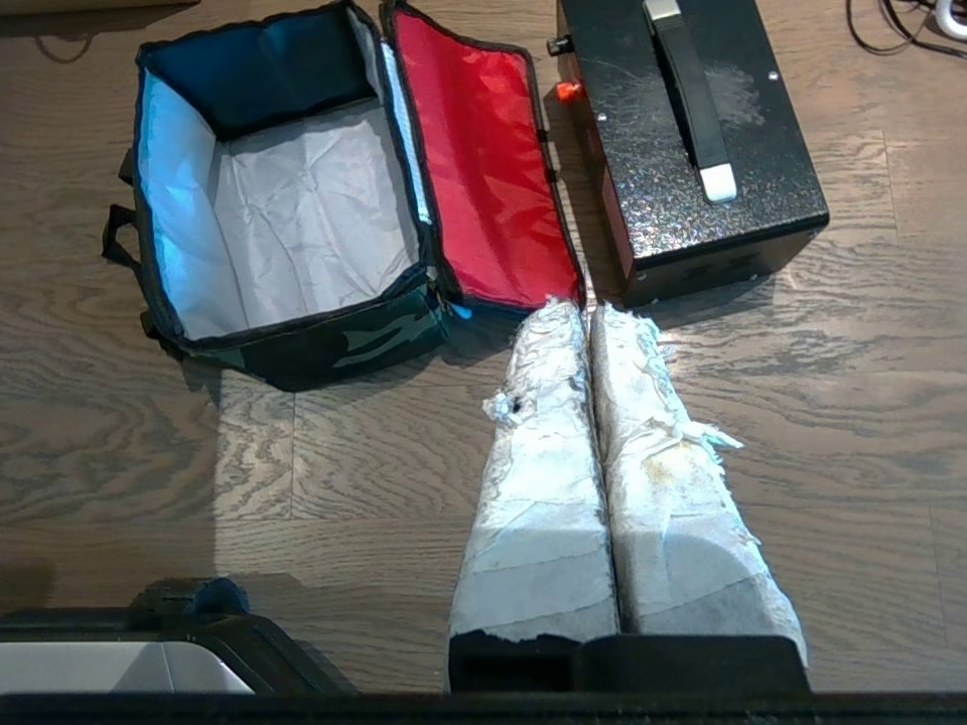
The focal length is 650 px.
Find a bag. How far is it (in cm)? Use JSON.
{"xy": [346, 214], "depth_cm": 65.3}
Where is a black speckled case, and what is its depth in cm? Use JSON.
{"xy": [694, 245], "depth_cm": 49.3}
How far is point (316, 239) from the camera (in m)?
0.65
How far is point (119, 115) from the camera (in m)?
0.69
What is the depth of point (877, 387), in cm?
60.0
